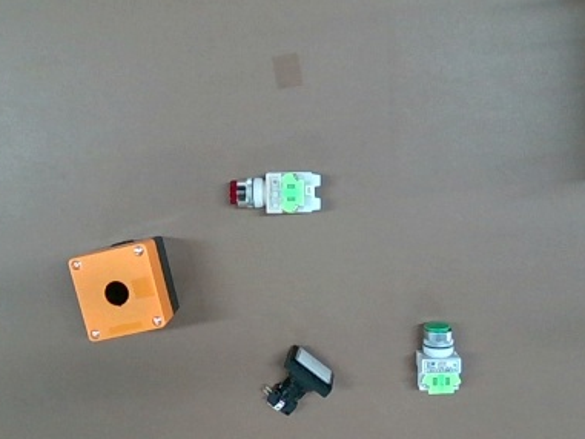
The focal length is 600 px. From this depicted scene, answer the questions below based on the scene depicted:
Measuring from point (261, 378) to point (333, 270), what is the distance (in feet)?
0.423

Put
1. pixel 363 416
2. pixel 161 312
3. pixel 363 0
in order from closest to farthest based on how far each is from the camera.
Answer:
pixel 161 312
pixel 363 0
pixel 363 416

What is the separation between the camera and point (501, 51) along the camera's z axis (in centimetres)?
55.1

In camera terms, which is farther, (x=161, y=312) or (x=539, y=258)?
(x=539, y=258)

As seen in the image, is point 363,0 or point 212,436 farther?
point 212,436

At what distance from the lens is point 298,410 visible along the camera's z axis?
0.585 meters

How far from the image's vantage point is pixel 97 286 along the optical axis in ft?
1.680

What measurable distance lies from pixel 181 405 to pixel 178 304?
4.10 inches

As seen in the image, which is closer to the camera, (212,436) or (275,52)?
(275,52)

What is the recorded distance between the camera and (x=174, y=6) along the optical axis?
21.66 inches

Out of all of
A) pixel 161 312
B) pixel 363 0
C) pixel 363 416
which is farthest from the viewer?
pixel 363 416

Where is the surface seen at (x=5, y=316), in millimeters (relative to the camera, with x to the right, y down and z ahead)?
(-287, 97, 579)

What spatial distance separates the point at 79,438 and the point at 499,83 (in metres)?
0.536

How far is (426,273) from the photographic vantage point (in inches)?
22.45

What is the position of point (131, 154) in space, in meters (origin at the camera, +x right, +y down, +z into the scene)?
(-0.153, -0.061, 0.563)

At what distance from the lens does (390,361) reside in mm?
579

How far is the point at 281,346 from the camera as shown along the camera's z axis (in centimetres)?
57.9

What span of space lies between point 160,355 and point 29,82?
28.9 centimetres

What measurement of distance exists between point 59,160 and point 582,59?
494mm

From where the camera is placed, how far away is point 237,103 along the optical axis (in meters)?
0.558

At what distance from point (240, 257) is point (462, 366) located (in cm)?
24.2

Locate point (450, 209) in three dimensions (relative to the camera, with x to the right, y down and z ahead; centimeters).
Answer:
(14.8, -0.9, 56.4)

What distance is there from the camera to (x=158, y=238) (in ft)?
1.856
